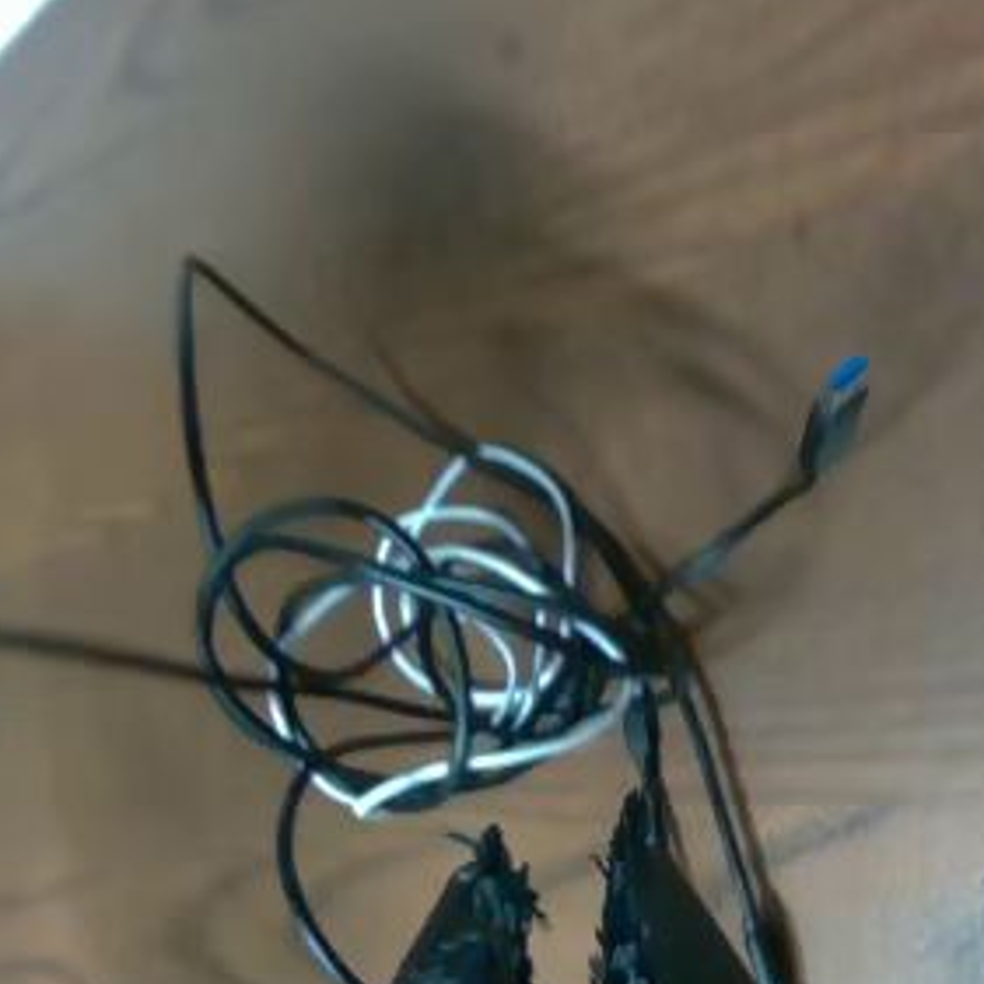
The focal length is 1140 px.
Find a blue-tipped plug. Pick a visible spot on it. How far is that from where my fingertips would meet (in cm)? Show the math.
Where the fingertips would meet: pixel (518, 951), depth ≈ 9.5 cm
Blue-tipped plug: pixel (831, 421), depth ≈ 34.5 cm
Ahead = object depth − fingertip depth = 34.5 − 9.5 = 25.0 cm
Right of the fingertips ≈ 9.4 cm
Down from the fingertips ≈ -6.9 cm
Total distance = √(ahead² + right² + down²) = √(25.0² + 9.4² + (-6.9)²) = 27.6 cm
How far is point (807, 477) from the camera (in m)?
0.349
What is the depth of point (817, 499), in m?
0.348
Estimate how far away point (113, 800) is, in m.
0.616
